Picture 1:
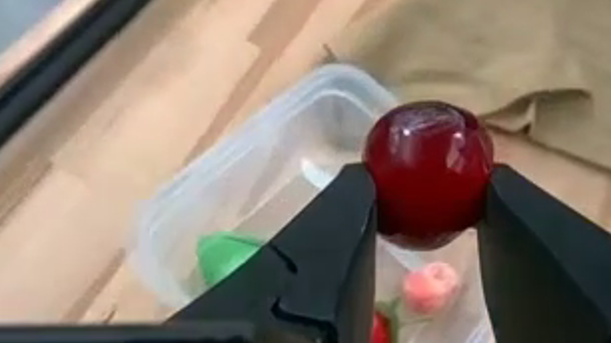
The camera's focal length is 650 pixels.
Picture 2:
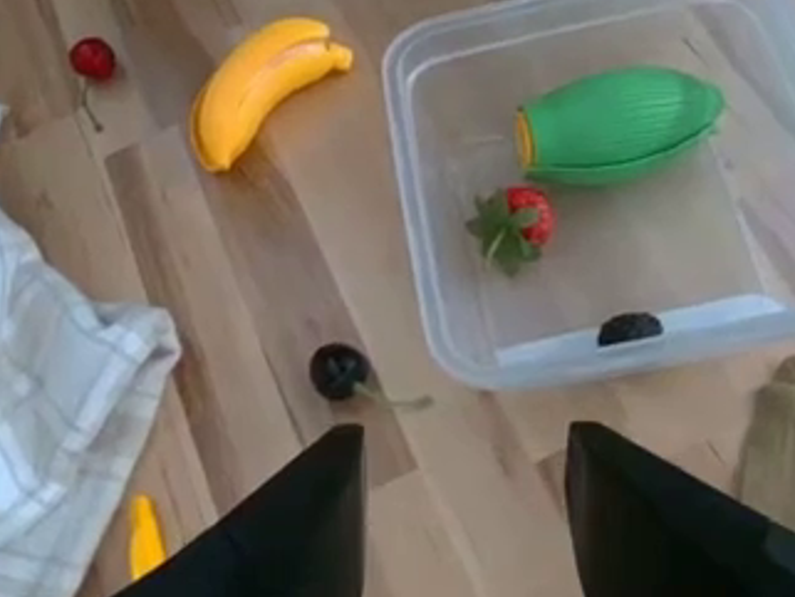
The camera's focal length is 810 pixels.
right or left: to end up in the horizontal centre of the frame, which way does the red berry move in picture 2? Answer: right
